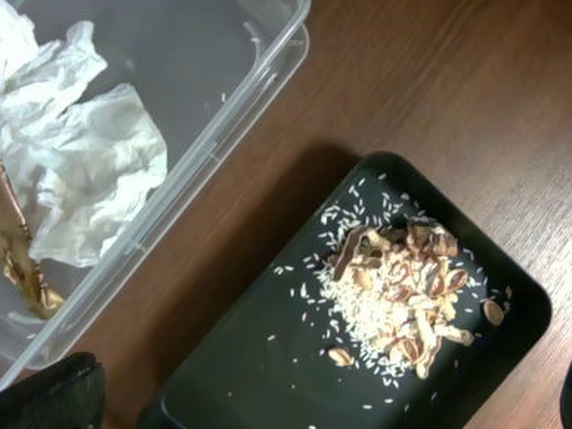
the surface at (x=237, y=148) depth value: 0.366 metres
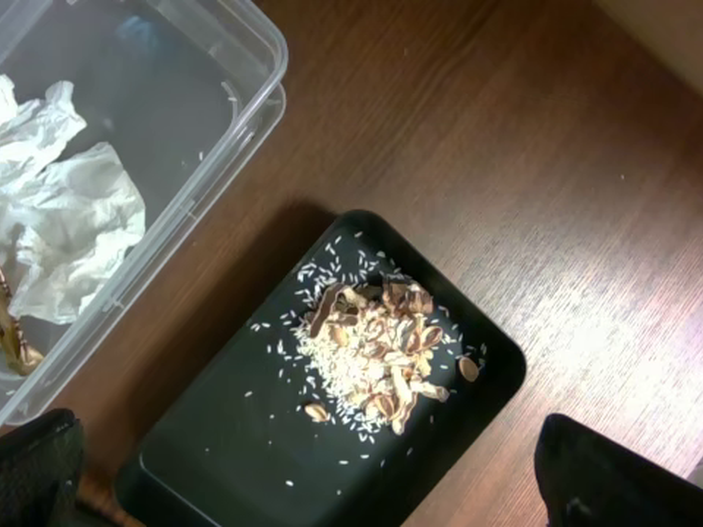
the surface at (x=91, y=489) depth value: 0.343 metres
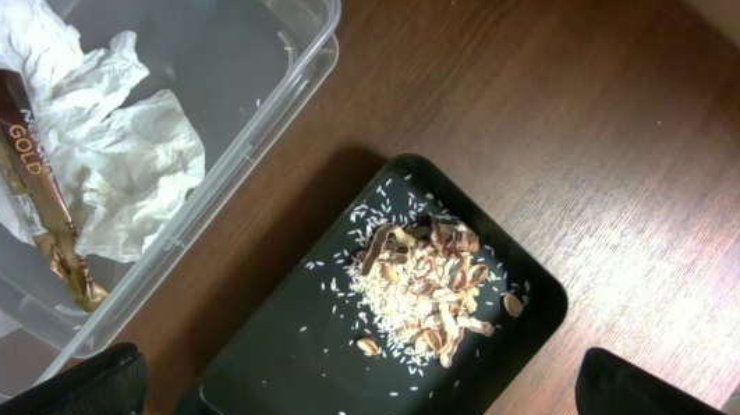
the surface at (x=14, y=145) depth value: 0.279 metres
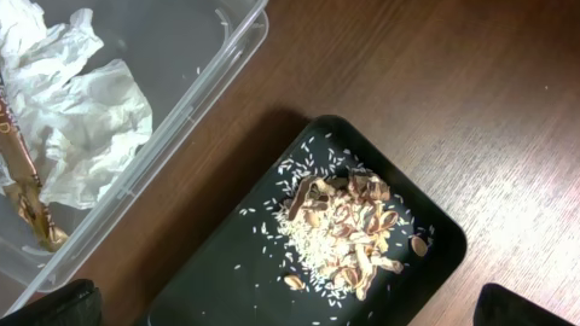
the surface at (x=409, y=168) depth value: 0.386 metres
